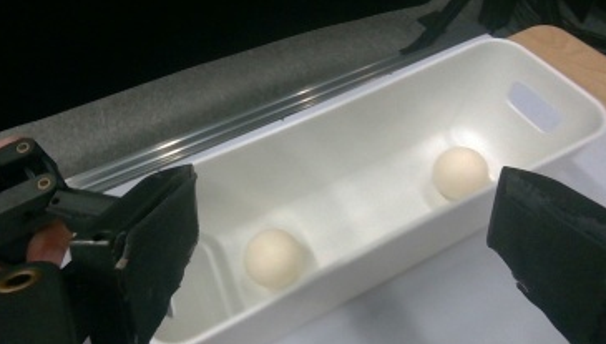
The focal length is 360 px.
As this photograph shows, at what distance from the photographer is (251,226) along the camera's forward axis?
0.291 m

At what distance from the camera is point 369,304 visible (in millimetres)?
252

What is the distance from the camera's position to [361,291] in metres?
0.243

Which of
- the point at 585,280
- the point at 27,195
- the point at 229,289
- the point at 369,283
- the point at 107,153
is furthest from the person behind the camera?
the point at 107,153

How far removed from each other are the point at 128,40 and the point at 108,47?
0.195 ft

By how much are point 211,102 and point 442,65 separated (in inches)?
45.16

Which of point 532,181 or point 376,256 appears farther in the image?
point 376,256

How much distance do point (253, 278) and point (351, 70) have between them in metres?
1.160

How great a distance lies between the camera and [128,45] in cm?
106.7

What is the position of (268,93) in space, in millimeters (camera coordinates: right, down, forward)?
(-124, -280, 1290)

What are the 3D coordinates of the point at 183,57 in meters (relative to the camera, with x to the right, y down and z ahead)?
(-0.389, -0.373, 1.170)

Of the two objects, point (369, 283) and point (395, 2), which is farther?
point (395, 2)

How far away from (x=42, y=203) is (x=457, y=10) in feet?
4.643

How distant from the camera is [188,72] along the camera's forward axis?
1.373 metres

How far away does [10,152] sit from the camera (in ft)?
0.518

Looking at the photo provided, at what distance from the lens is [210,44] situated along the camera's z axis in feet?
3.816

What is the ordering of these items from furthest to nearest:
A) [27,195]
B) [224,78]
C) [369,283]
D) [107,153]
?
[224,78] → [107,153] → [369,283] → [27,195]

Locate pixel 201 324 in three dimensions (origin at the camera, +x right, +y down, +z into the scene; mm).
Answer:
(-64, 97, 232)

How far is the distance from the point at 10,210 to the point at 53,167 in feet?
0.077

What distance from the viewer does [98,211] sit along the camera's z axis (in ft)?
0.472

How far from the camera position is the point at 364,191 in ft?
0.992

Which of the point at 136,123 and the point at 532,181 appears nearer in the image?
the point at 532,181

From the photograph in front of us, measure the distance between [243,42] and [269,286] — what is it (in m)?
1.095
